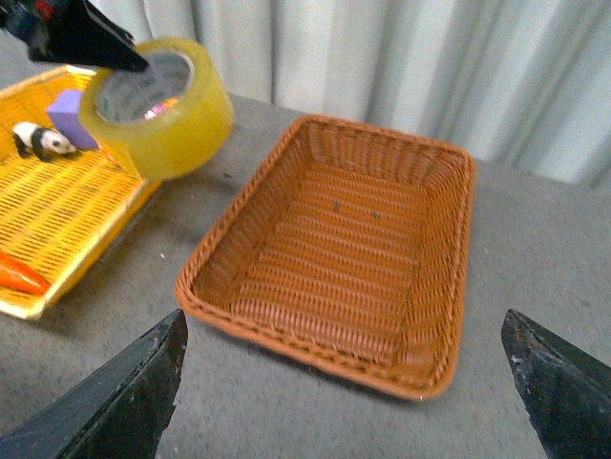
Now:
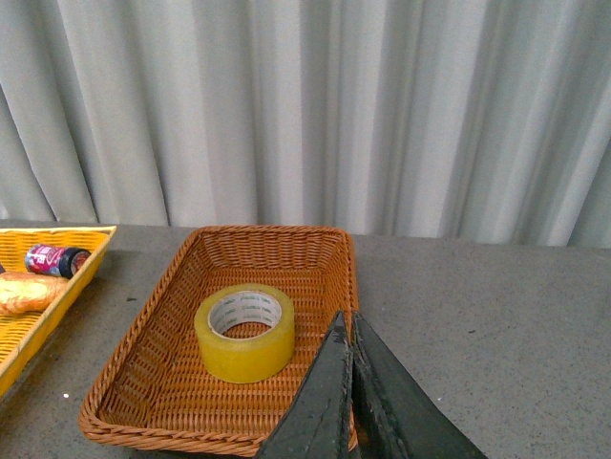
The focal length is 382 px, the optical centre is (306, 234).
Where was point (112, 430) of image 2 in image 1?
[204, 309]
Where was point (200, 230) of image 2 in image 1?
[308, 118]
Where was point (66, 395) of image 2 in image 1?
[162, 255]
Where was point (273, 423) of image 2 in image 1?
[350, 339]
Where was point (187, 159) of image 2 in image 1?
[306, 30]
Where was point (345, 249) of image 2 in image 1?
[464, 175]
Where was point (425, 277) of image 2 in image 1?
[544, 227]
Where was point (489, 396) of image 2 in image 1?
hidden
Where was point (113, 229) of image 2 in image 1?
hidden
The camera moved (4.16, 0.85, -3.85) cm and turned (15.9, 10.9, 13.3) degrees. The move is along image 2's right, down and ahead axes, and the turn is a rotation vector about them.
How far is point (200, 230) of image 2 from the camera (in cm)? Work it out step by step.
Match in image 1: (308, 118)
Lens distortion: small
With the camera's turn undone = (308, 118) rotated by (-15.9, -10.9, -13.3) degrees = (222, 236)
Parallax in x = 222 - 200 = 22 px
Pixels from centre = 222 - 306 = -84 px
Depth = (focal length · move right - pixels from centre · move ahead) / parallax = (382 · 4.16 - (-84) · (-3.85)) / 22 = (1589.12 - 323.4) / 22 = 1265.72 / 22 = 57.5 cm
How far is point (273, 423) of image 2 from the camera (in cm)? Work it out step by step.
Match in image 1: (350, 339)
Lens distortion: small
With the camera's turn undone = (350, 339) rotated by (-15.9, -10.9, -13.3) degrees = (317, 457)
Parallax in x = 317 - 273 = 44 px
Pixels from centre = 317 - 306 = 11 px
Depth = (focal length · move right - pixels from centre · move ahead) / parallax = (382 · 4.16 - 11 · (-3.85)) / 44 = (1589.12 - (-42.35)) / 44 = 1631.47 / 44 = 37.1 cm
